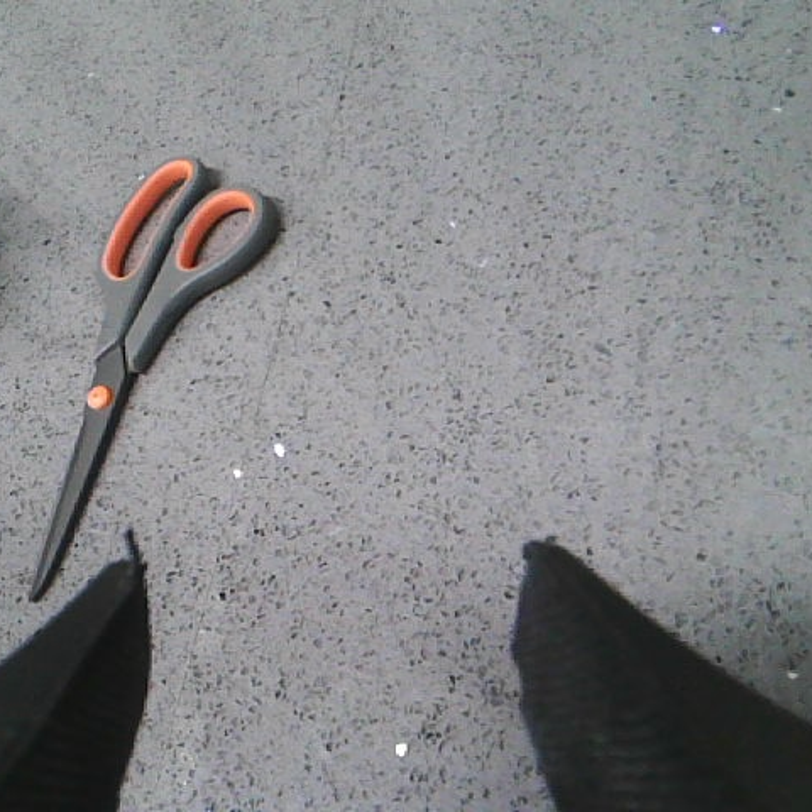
the scissors at pixel [149, 296] depth (from camera) ... 344 millimetres
side offset the scissors at pixel [149, 296] ... 75 millimetres to the left
